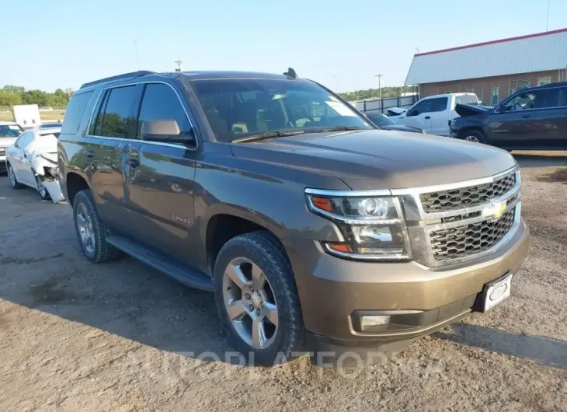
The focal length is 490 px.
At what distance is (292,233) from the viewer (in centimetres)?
269

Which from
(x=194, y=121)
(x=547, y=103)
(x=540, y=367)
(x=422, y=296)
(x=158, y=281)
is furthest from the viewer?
(x=547, y=103)

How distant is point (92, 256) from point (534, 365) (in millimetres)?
4546

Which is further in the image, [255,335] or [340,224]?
[255,335]

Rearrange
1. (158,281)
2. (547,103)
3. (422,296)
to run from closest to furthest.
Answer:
(422,296), (158,281), (547,103)

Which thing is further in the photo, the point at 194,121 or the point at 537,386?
the point at 194,121

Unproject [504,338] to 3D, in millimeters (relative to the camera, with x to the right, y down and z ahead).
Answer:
(1542, 924, 3391)

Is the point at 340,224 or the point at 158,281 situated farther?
the point at 158,281

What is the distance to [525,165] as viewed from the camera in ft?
39.1

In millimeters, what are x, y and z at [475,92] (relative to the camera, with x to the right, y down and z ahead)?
(14277, -8451, 36094)

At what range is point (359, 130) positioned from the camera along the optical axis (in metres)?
3.99

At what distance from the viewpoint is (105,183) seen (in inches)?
192

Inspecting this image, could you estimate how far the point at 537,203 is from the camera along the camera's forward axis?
7410 mm

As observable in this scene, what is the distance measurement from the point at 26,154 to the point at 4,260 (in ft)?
17.5

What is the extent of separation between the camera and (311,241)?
261 cm

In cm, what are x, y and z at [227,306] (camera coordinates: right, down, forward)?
(-39, 69, 333)

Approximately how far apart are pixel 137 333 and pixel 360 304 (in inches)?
80.9

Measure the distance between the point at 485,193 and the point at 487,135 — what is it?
11.0m

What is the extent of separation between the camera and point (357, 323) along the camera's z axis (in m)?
2.62

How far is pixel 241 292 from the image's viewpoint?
3.29 m

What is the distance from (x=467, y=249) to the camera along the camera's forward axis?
9.00ft

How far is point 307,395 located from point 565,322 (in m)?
2.05

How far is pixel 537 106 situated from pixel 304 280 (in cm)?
1145
